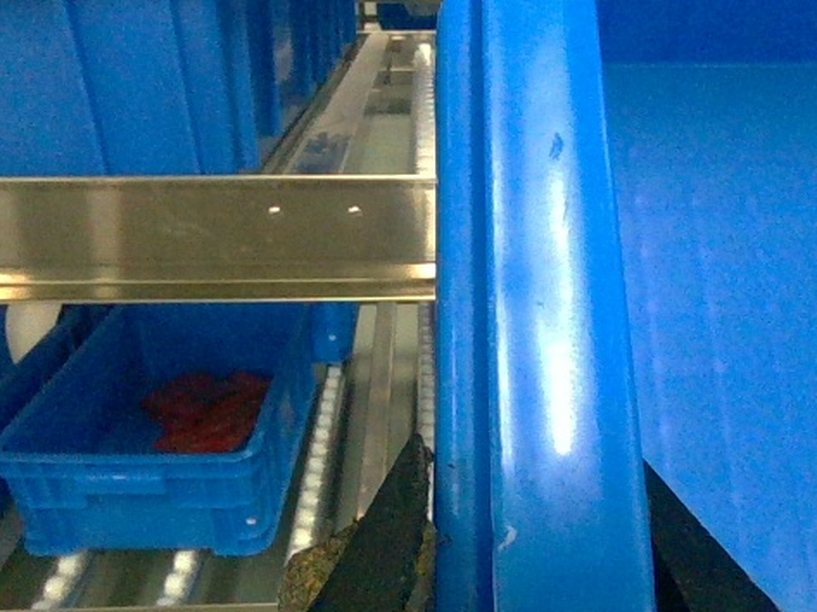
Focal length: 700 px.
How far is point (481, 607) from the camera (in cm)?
7.6
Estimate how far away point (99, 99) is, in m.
0.47
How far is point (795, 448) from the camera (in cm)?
23.2
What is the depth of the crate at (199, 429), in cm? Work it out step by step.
Real span ≈ 40.4 cm
Opposite edges: (7, 429), (304, 429)
Span in pixels = 304 − 7 = 297 px
Depth = focal length × real span / span in pixels = 700 × 40.4 / 297 = 95.2 cm
